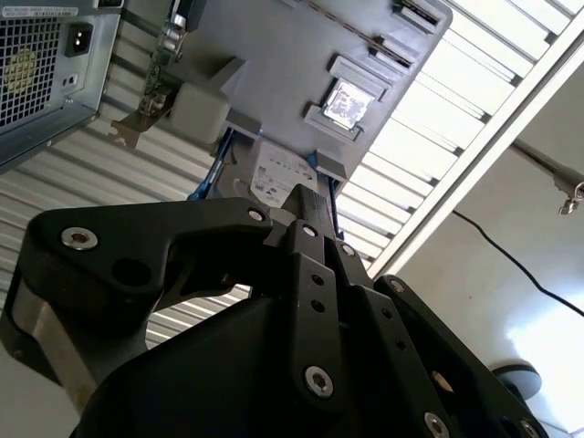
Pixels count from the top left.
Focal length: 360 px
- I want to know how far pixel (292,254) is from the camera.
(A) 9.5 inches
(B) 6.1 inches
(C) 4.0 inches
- (C)
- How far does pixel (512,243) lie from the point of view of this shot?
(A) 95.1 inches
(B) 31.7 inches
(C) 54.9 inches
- (C)
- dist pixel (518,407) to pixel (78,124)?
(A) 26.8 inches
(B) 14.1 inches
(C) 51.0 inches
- (B)
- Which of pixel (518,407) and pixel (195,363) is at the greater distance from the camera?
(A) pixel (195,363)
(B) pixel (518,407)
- (B)
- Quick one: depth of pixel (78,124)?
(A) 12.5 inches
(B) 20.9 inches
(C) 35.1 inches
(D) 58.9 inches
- (A)
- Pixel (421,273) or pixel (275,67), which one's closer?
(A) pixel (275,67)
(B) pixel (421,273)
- (A)
